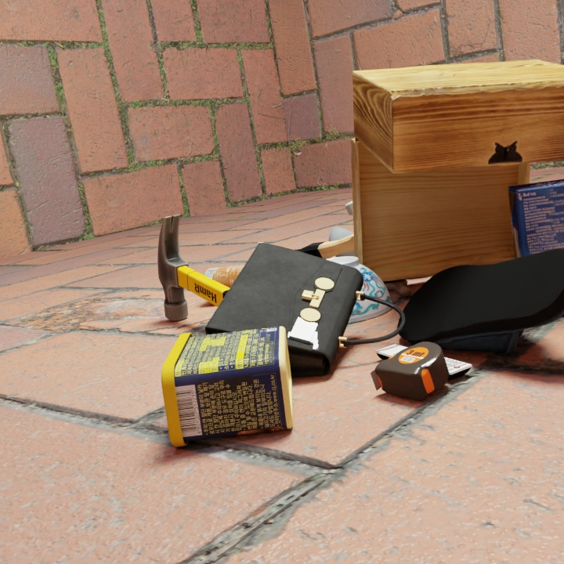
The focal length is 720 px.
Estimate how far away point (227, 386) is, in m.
0.63
